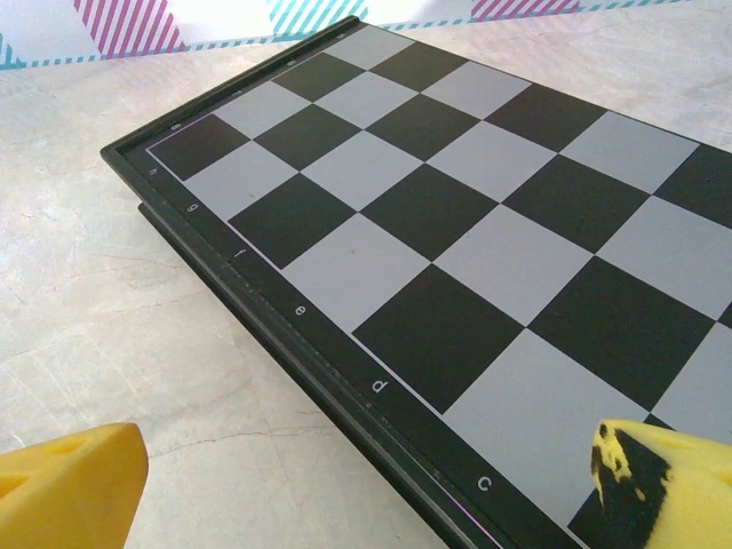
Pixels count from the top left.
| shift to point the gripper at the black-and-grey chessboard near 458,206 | Right 3.7 cm / up 1.8 cm. |
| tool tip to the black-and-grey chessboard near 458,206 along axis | 10.5 cm. |
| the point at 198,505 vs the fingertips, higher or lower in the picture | Lower. |
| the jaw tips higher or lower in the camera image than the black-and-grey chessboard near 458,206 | Lower. |
